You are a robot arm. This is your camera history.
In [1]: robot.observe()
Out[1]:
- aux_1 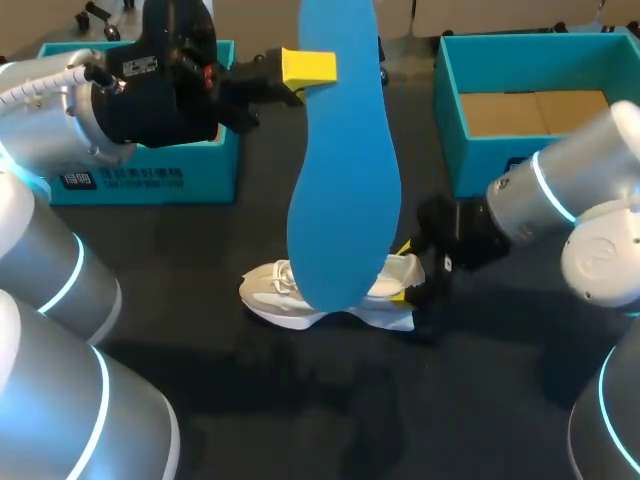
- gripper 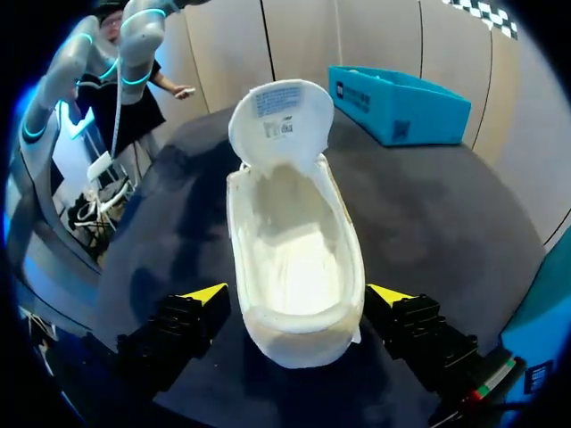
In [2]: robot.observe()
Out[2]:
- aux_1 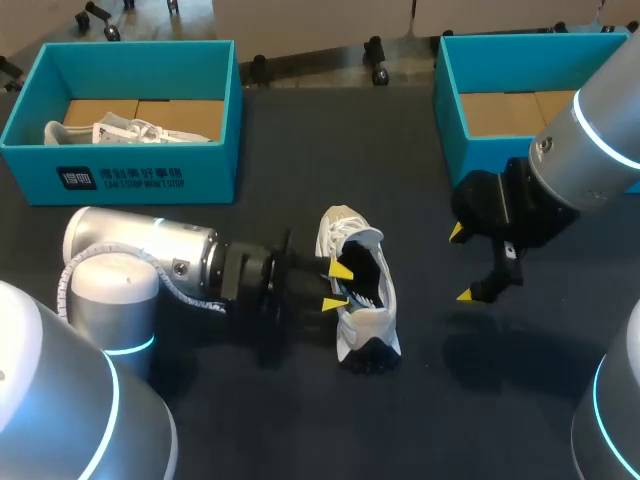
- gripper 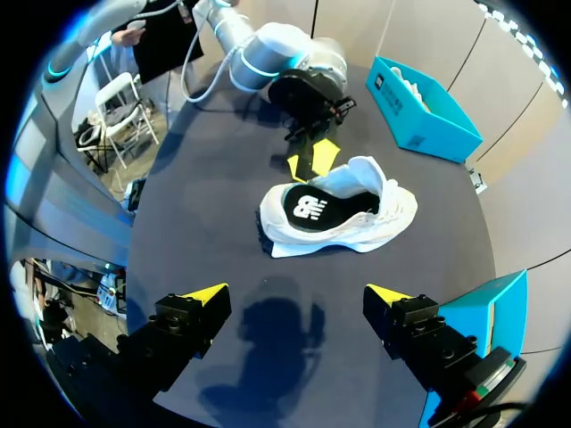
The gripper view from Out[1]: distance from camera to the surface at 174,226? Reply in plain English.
Around 26.7 cm.
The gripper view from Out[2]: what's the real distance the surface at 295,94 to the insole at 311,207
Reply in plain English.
16.2 cm or so.
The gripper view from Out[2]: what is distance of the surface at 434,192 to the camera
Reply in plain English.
Estimated at 38.8 cm.
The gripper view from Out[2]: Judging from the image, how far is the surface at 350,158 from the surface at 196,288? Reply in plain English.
Looks like 40.5 cm.
